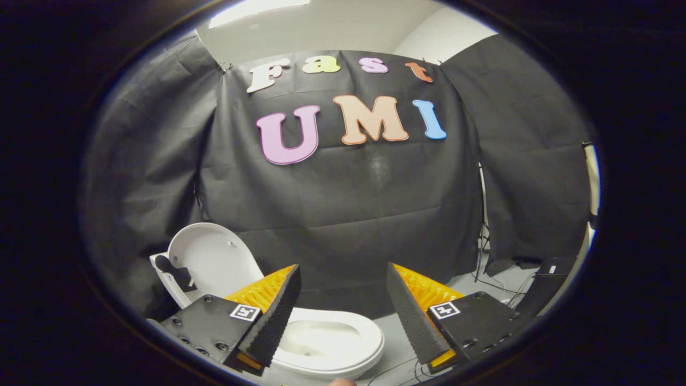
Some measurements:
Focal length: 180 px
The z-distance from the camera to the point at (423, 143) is 77.4 cm.
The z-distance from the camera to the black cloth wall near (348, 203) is 72.9 cm.
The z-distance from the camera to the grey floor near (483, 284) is 73.4 cm.
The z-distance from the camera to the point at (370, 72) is 74.5 cm.
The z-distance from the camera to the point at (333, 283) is 71.6 cm.
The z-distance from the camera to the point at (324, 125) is 71.4 cm.
